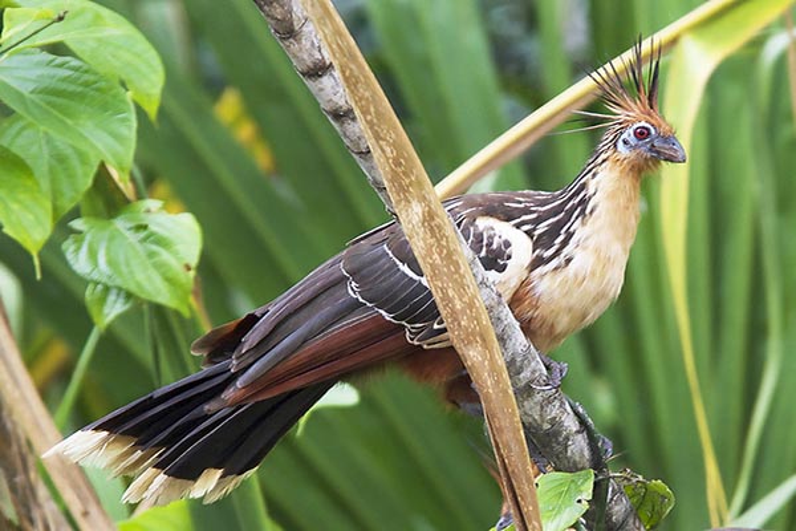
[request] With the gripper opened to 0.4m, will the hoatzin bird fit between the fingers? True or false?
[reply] True.
